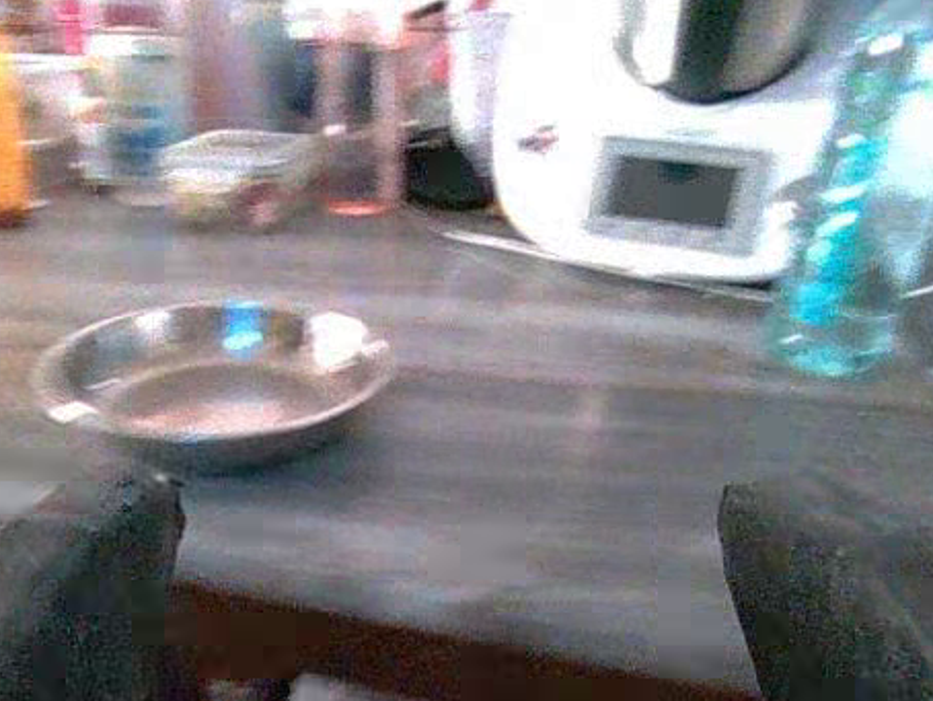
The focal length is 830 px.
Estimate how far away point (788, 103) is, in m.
0.58
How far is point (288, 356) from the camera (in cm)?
42.5
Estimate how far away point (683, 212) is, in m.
0.58
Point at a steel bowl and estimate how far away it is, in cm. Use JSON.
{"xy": [200, 387], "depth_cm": 40.5}
